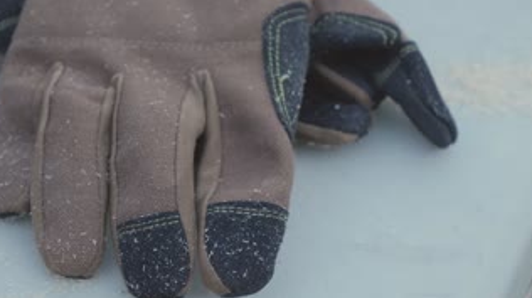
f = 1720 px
Q: width check, the glove finger at (241, 184) vs 6 cm: is it wider
A: No.
Q: What would the glove finger at (241, 184) measure tip to tip? Tell me briefly.
A: In real life, the glove finger at (241, 184) is about 8.4 cm long.
Q: Let me know the depth of the glove at (364, 71). Tell me briefly.
A: The camera is separated from the glove at (364, 71) by 69.6 cm.
